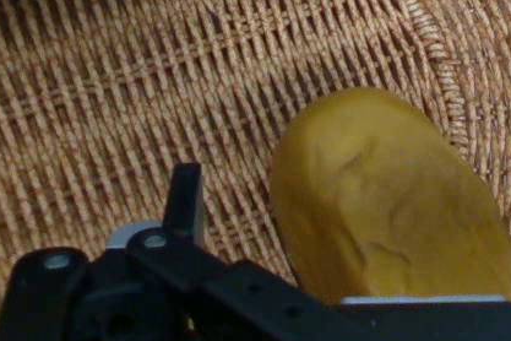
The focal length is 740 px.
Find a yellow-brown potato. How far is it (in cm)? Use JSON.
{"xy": [385, 214], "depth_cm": 19.8}
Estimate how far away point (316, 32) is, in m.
0.262
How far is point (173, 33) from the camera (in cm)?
24.8
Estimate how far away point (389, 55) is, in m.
0.268
